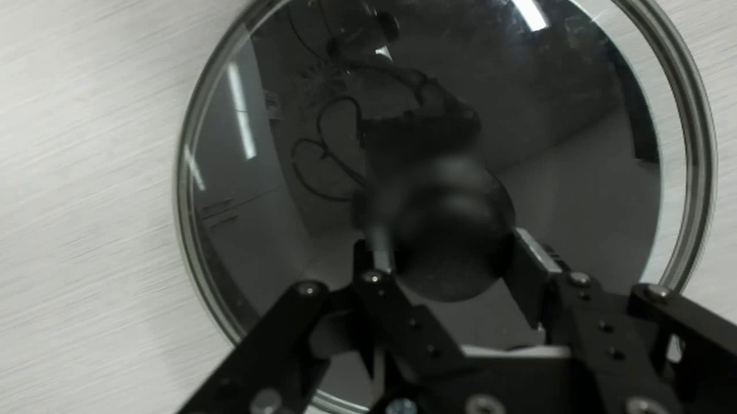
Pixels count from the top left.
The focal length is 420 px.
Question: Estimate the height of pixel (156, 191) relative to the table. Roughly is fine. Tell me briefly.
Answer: Its height is 0.00 m.

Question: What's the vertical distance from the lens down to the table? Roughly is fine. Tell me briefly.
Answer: It's 0.33 m up.

